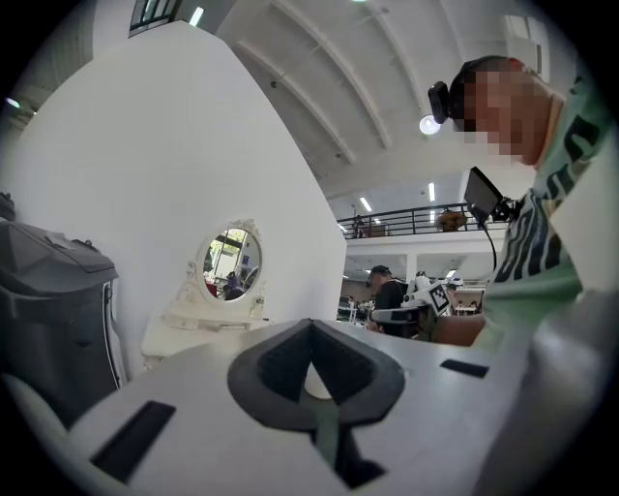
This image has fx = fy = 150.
- the table at (192, 329) depth value (m): 0.69
- depth at point (332, 261) (m): 2.10
- point (340, 166) distance to camera (m): 5.38
- range to point (383, 321) (m): 0.26
- foreground pick, point (437, 224) vs point (388, 220): point (437, 224)
- viewer distance to point (342, 205) (m): 6.07
- distance from camera to point (368, 168) (m): 4.76
